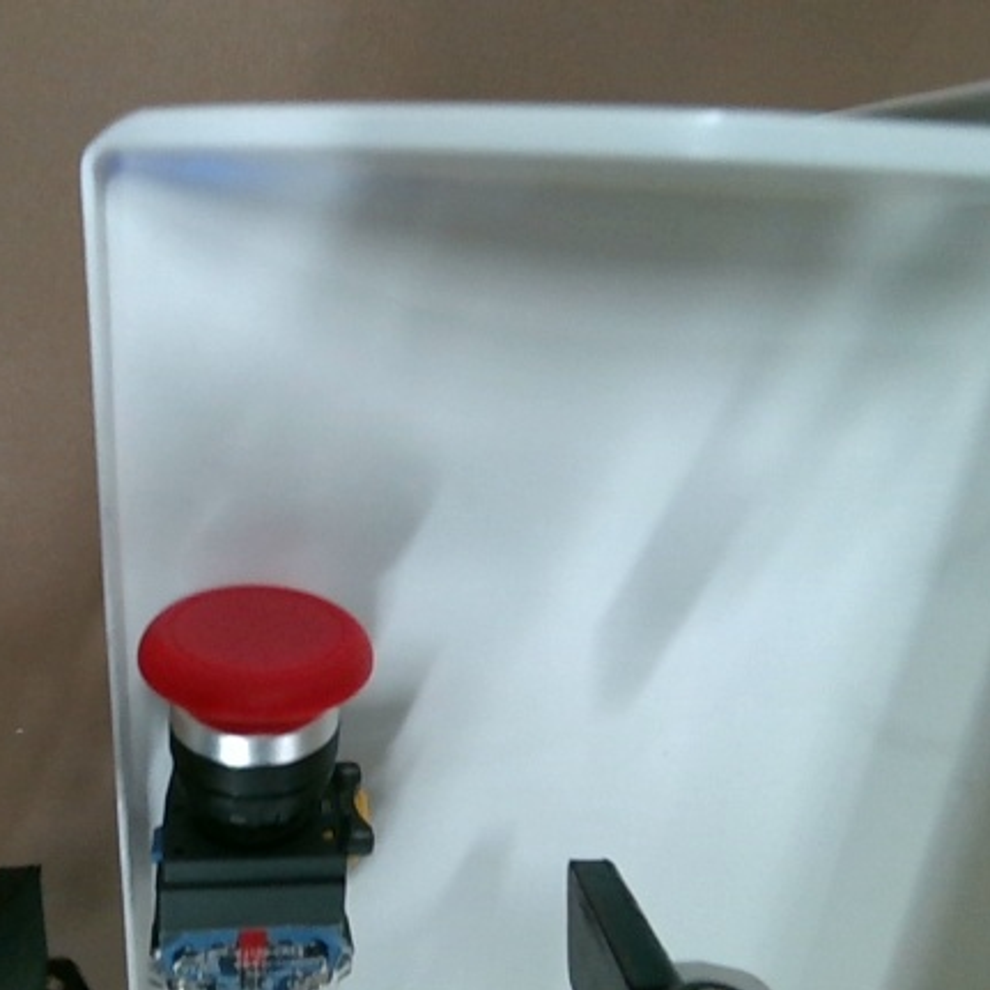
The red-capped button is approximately four centimetres in width.
